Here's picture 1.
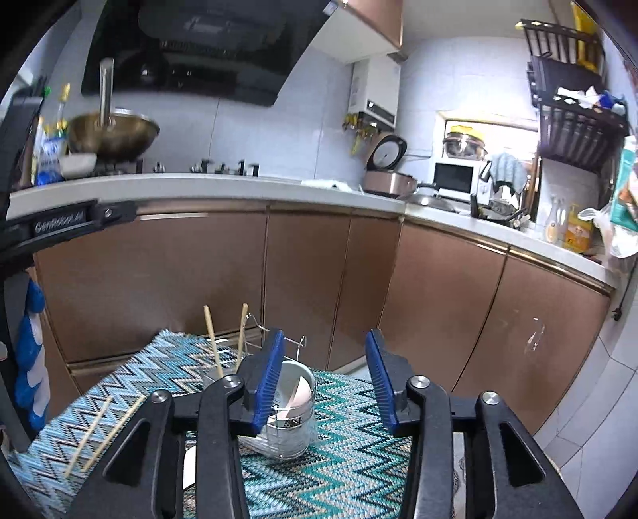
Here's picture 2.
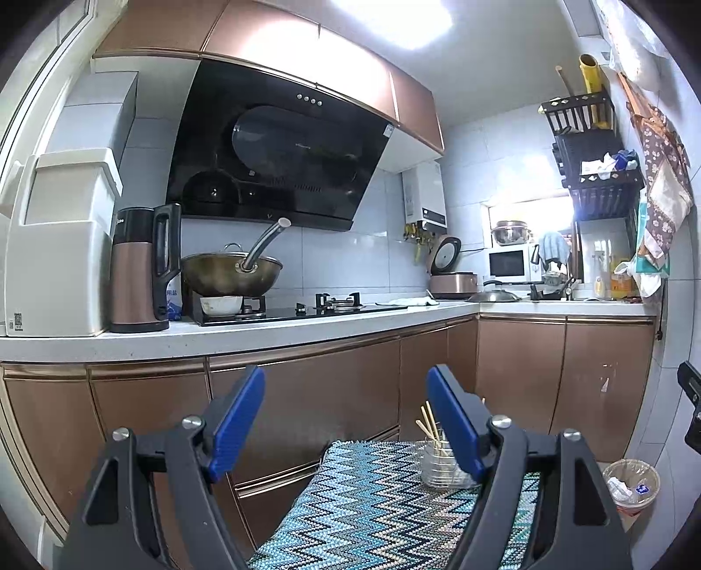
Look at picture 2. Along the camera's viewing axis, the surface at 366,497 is 42.8 cm out.
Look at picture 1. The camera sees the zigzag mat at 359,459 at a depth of 26.7 cm.
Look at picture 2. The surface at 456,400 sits 9.6 cm from the camera.
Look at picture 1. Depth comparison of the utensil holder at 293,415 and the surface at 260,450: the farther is the surface at 260,450.
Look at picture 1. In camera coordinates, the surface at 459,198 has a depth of 120.8 cm.
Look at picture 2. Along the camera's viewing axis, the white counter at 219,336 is 48.0 cm out.
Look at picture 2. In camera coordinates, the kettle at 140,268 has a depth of 42.2 cm.
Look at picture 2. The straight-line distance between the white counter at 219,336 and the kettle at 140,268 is 22.1 cm.
